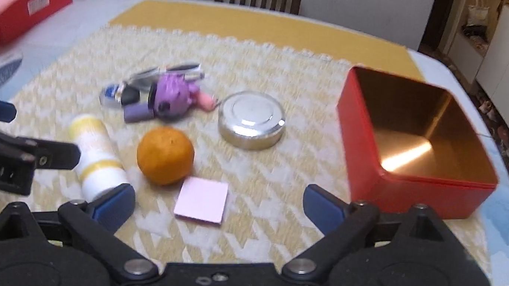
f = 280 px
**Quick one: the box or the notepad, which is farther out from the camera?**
the box

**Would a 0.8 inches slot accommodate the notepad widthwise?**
no

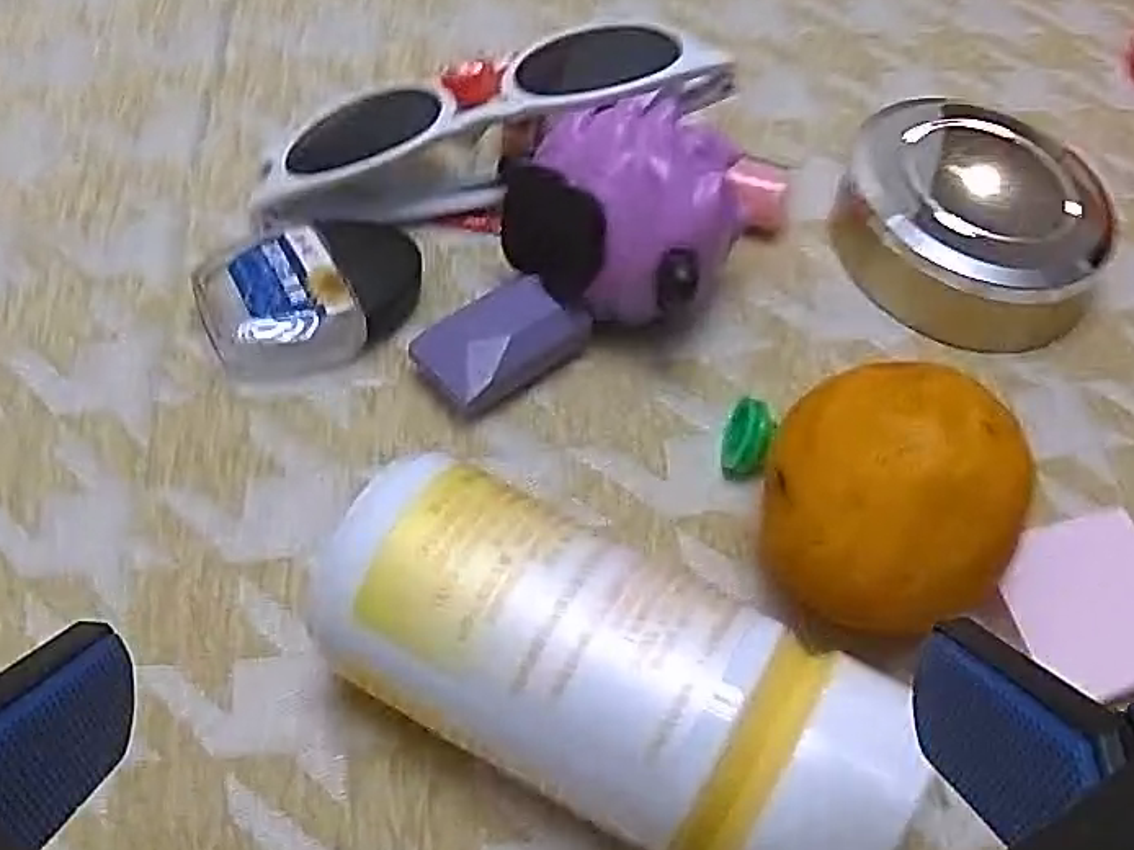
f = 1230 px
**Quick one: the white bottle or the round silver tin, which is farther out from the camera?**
the round silver tin

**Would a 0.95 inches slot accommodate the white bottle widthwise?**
no

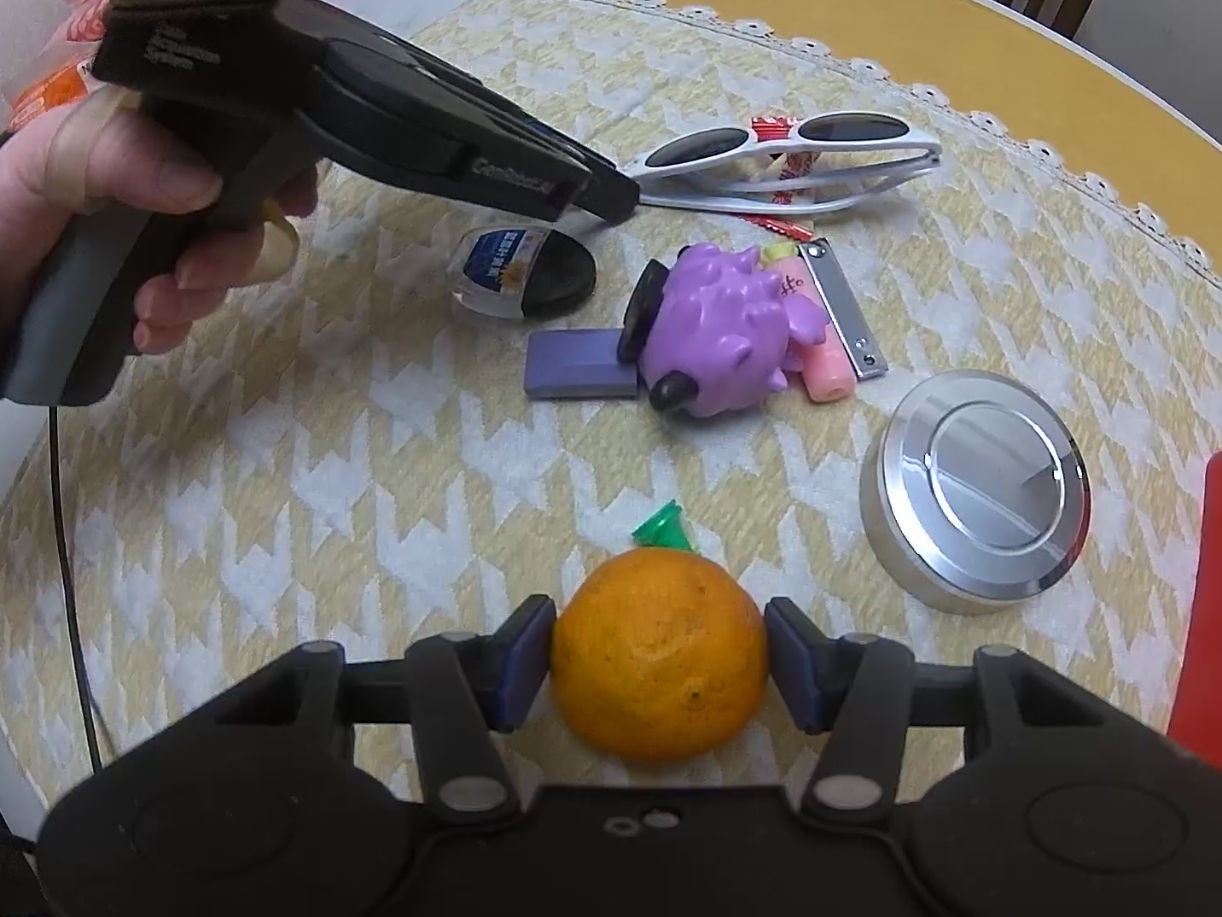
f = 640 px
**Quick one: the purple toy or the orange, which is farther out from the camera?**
the purple toy

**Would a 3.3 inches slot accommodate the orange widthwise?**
yes

